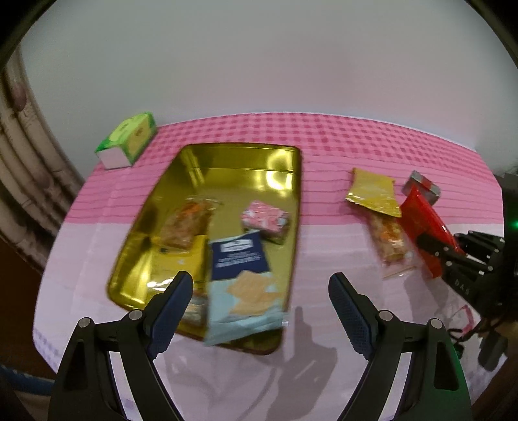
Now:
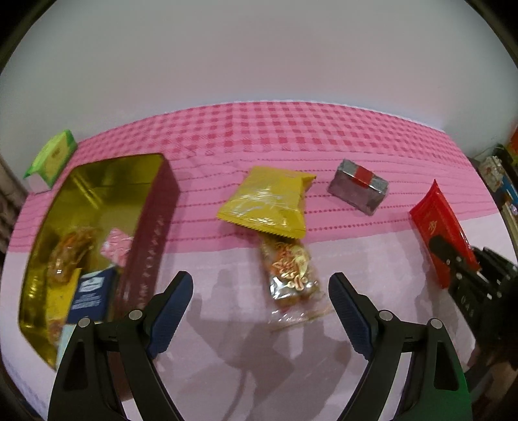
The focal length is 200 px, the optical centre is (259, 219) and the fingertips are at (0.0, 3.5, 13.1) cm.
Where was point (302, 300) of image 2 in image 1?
[398, 258]
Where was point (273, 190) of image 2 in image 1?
[378, 186]
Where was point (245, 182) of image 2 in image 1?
[358, 178]
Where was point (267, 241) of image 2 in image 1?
[377, 218]
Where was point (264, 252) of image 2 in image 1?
[377, 225]
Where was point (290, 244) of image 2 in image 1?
[391, 221]
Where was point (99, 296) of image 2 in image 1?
[256, 253]
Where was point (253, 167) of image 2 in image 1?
[353, 168]
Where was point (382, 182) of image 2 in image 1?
[437, 188]
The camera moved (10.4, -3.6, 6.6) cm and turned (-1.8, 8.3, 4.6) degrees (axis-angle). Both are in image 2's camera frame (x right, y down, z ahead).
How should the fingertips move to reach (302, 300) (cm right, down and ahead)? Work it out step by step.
Same point in image 1: (398, 258)
Lens distortion: large, but it has little effect on this depth
With the camera's turn undone = (398, 258) rotated by (1.8, -8.3, -4.6) degrees = (360, 239)
Parallax in y = 239 - 300 = -61 px
Pixels from centre = 239 - 219 = 20 px
Depth = (focal length * move down - pixels from centre * move ahead) / parallax = (200 * (-3.6) - 20 * 6.6) / (-61) = (-720 - 132) / (-61) = -852 / (-61) = 14.0 cm
Right of the camera ~ 3.3 cm
Down from the camera ~ 6.2 cm
Offset = (right, down, depth) - fingertips = (3.3, 6.2, 14.0) - (0.0, 3.5, 13.1) = (3.3, 2.7, 0.9) cm
Would closing now pinch that exact spot? no
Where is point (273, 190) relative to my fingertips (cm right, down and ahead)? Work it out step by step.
Same point in image 1: (378, 186)
Lens distortion: too large to triangulate
Depth by eye ~ 17.7 cm
Right of the camera = (x - centre x) * depth / focal length = (273 - 259) * 17.7 / 200 = 1.2 cm
Down from the camera = (y - centre y) * depth / focal length = (190 - 219) * 17.7 / 200 = -2.6 cm
Offset = (right, down, depth) - fingertips = (1.2, -2.6, 17.7) - (0.0, 3.5, 13.1) = (1.2, -6.1, 4.6) cm
Would closing now pinch that exact spot? no
